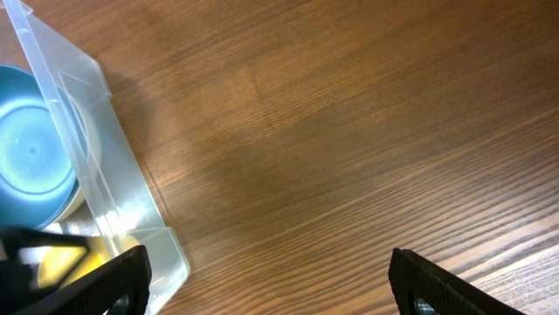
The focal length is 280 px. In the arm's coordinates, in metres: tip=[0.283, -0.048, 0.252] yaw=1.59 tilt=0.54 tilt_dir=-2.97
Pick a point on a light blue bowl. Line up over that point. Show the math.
Light blue bowl: at (37, 176)
Where the gripper would land: (296, 205)
Error right in the picture ~ -0.343 m
Error up in the picture ~ 0.034 m
Picture right, in the arm's axes = (cos(yaw), sin(yaw)) = (cos(1.59), sin(1.59)) = (-0.019, 1.000)
Picture up, in the arm's axes = (-sin(yaw), cos(yaw)) = (-1.000, -0.019)
Move = error right * picture right + error up * picture up = -0.343 * (-0.019, 1.000) + 0.034 * (-1.000, -0.019) = (-0.027, -0.344) m
New position = tip + move = (0.283, -0.048) + (-0.027, -0.344) = (0.256, -0.392) m
Distance to move = sqrt((-0.027)**2 + (-0.344)**2) = 0.345 m
Lined up already (within 0.02 m)? 0.345 >= 0.02, so no
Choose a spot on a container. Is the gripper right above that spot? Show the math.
Container: at (120, 217)
Where the gripper would land: (296, 205)
Error right in the picture ~ -0.168 m
Error up in the picture ~ -0.007 m
Picture right, in the arm's axes = (cos(yaw), sin(yaw)) = (cos(1.59), sin(1.59)) = (-0.019, 1.000)
Picture up, in the arm's axes = (-sin(yaw), cos(yaw)) = (-1.000, -0.019)
Move = error right * picture right + error up * picture up = -0.168 * (-0.019, 1.000) + (-0.007) * (-1.000, -0.019) = (0.010, -0.168) m
New position = tip + move = (0.283, -0.048) + (0.010, -0.168) = (0.293, -0.216) m
Distance to move = sqrt(0.010**2 + (-0.168)**2) = 0.168 m
Lined up (within 0.02 m)? 0.168 >= 0.02, so no
